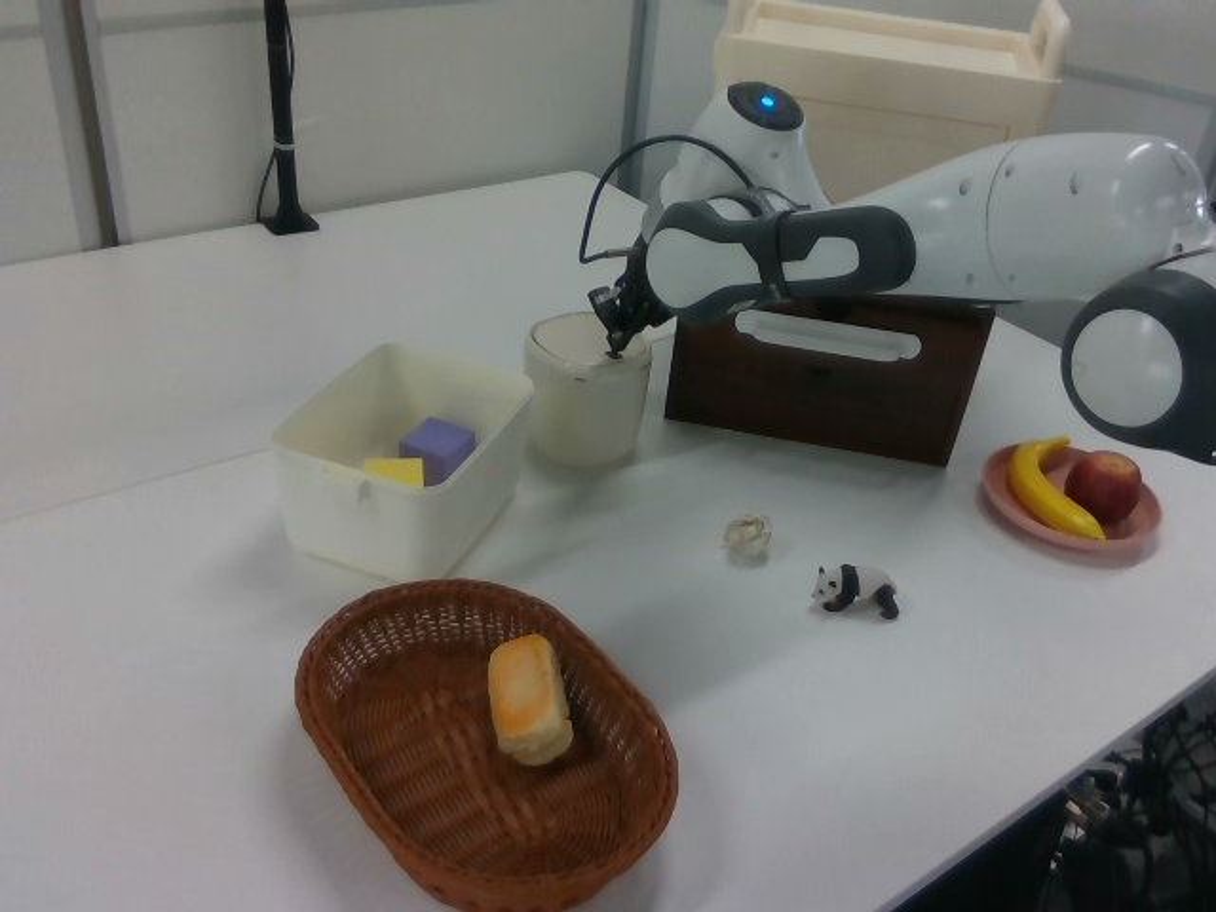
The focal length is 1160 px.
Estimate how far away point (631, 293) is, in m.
1.16
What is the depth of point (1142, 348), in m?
0.64
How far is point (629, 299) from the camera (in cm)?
116.4
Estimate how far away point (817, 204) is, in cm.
97.7
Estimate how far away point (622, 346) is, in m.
1.26
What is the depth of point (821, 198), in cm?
98.2
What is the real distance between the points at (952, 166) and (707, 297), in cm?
21.5
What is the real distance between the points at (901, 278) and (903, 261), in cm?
1.3
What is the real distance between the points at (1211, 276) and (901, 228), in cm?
20.6
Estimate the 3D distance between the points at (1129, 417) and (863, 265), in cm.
22.7
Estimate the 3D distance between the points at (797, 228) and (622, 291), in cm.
33.0
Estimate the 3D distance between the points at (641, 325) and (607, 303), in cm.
6.8
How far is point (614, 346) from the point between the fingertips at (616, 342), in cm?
1.2
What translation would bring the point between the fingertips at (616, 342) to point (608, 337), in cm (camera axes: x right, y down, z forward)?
-0.8, -0.5, -1.4
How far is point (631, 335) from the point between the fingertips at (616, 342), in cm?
3.1
